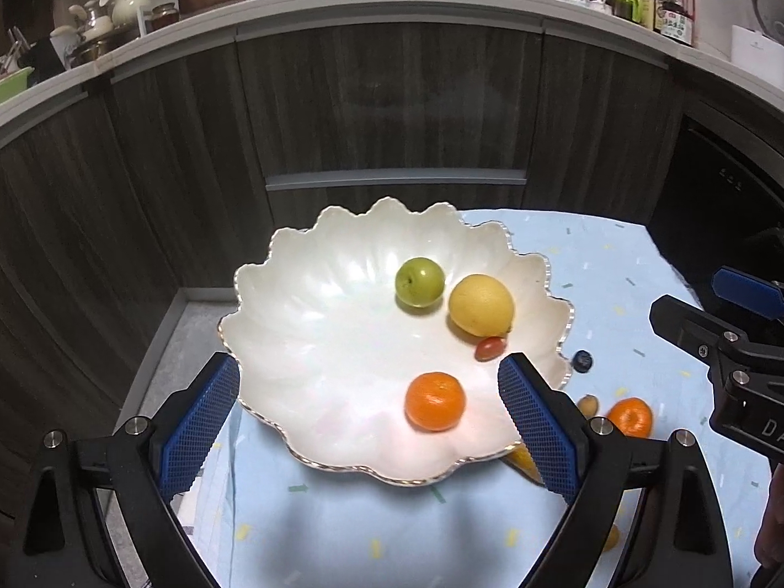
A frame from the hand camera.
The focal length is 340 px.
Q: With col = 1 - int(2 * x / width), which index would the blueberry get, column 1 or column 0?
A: column 0
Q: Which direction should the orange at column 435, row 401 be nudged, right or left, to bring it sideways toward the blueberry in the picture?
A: right
